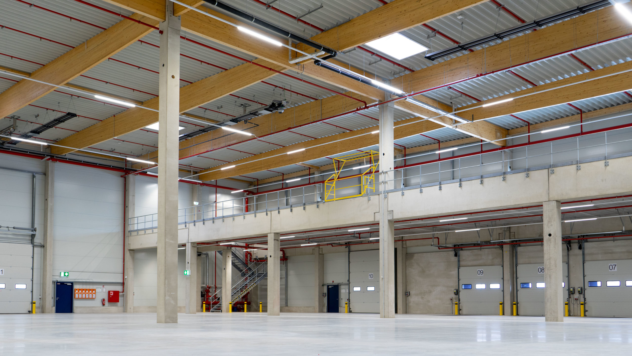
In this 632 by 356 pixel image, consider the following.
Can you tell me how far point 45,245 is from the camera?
42.4 m

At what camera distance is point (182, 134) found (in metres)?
42.0

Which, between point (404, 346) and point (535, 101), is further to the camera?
point (535, 101)

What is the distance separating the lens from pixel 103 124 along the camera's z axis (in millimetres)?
38844

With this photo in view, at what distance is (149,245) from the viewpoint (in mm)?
45094

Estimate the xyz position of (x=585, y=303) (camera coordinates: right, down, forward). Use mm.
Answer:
(17615, 8191, 35656)

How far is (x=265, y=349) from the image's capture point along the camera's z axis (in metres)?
9.28

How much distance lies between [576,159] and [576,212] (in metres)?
8.09

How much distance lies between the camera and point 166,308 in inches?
809

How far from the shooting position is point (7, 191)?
135 feet

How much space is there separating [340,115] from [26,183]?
85.8 ft

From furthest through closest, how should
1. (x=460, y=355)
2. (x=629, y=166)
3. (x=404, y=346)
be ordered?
(x=629, y=166)
(x=404, y=346)
(x=460, y=355)

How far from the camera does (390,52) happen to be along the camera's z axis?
87.7ft

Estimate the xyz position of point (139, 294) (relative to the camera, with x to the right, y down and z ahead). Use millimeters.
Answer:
(-15402, 10178, 47781)

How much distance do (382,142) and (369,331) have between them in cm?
1729

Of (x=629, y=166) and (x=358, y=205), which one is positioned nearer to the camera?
(x=629, y=166)

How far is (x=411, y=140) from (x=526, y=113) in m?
9.40

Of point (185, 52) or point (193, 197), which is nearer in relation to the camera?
point (185, 52)

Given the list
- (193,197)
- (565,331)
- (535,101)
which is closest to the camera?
(565,331)

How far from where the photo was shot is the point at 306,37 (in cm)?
2622

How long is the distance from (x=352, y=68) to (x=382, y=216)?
8.13 meters

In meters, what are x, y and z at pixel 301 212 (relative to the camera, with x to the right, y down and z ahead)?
(-0.89, 2.15, 33.81)

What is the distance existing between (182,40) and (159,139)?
261 inches
